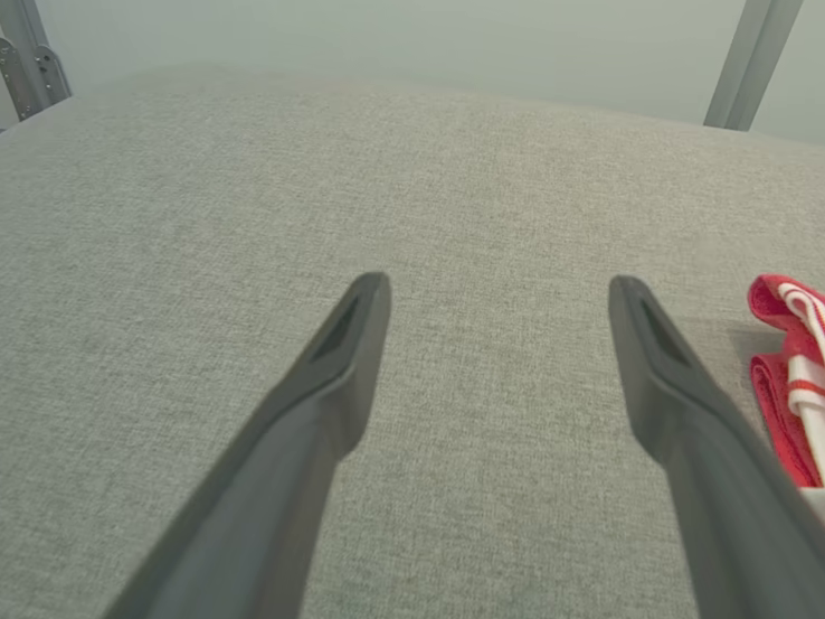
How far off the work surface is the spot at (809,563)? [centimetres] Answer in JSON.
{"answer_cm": 12.0}

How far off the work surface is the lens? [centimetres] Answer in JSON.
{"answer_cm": 17.8}

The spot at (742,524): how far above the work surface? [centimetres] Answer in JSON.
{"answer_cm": 11.7}

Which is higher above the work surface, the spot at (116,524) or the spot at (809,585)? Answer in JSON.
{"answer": "spot at (809,585)"}

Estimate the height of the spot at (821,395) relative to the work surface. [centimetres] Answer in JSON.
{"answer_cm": 2.7}

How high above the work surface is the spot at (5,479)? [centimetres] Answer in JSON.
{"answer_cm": 0.0}

